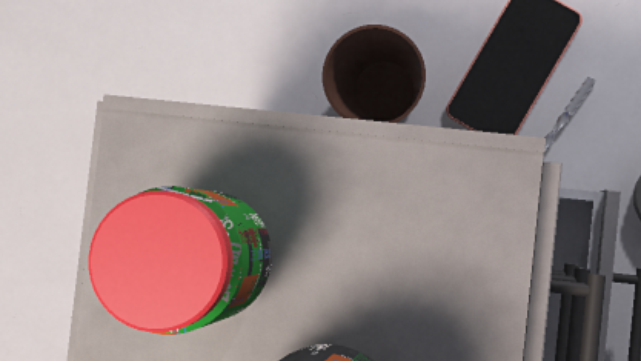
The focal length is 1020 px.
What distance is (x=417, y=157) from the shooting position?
1.900 feet

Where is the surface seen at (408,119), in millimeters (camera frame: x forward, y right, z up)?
(939, 81, 57)

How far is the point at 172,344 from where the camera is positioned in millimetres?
596

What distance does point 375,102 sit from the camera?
94.0 cm

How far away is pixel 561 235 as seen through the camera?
90.1cm

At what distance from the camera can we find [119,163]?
23.87 inches

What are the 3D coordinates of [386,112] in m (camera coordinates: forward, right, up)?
(0.938, 0.061, 0.062)

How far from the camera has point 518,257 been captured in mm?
568

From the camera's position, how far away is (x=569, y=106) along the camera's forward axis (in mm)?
907

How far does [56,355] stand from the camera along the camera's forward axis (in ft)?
3.22

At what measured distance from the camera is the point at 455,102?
3.032 feet

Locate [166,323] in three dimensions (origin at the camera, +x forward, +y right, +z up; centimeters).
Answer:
(49.6, -7.3, -6.8)
